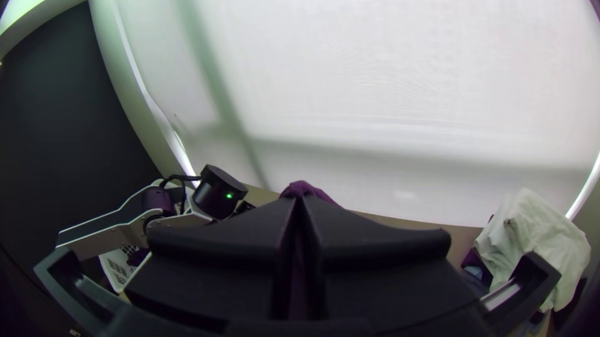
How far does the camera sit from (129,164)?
121.1 cm

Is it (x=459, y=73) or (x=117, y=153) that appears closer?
(x=459, y=73)

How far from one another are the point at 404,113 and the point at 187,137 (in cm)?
91.4

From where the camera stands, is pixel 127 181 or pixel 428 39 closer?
pixel 428 39

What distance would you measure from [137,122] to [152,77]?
53.3 centimetres

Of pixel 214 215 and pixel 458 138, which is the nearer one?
pixel 214 215

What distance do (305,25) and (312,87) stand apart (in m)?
0.150

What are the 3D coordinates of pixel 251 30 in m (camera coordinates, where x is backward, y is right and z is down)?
(-0.469, -0.121, -0.279)

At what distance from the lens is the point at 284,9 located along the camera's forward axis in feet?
1.324

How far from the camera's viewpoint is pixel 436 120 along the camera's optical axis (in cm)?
40.6

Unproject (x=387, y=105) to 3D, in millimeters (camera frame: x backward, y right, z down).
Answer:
(-445, 193, -83)

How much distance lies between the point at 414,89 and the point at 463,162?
0.239 m

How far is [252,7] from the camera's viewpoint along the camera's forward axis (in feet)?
1.400

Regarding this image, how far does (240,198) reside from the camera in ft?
0.896

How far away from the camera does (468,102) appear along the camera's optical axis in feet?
1.124

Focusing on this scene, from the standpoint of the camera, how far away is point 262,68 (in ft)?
1.736

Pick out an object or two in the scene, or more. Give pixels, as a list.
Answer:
- shirt [308,187]

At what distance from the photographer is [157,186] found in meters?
0.241
